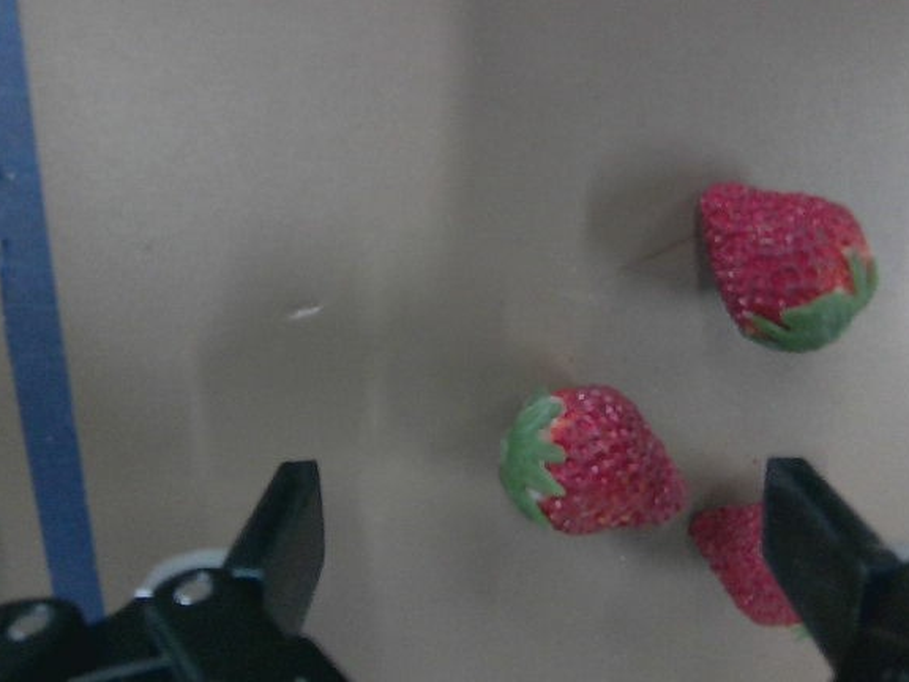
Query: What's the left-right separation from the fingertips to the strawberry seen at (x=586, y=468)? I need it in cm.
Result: 0.8 to the right
